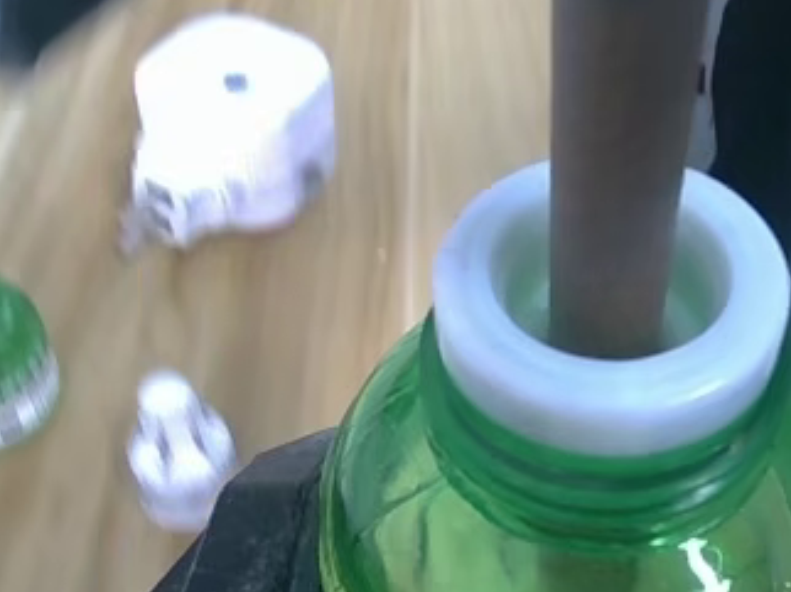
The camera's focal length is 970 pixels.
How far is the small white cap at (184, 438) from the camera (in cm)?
25.5
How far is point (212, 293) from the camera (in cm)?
28.9
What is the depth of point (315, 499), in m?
0.075
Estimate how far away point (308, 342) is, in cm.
27.9
